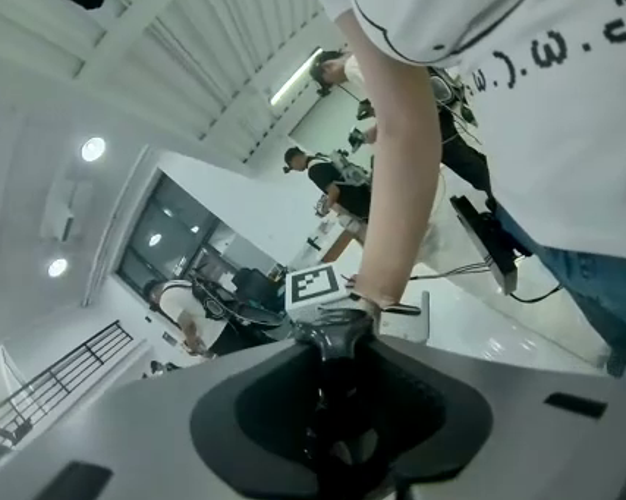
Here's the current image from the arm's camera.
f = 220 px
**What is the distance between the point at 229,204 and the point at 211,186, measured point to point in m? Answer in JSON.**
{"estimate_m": 0.5}

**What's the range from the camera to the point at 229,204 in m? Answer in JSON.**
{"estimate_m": 4.5}

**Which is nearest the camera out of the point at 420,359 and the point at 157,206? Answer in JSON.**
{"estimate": "point at 420,359"}

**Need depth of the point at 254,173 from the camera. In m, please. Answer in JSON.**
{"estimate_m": 4.4}

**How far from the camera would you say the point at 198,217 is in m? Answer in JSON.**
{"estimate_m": 4.8}

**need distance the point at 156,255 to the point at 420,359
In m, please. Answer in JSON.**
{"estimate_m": 6.4}

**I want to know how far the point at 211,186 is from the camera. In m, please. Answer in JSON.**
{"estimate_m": 4.4}

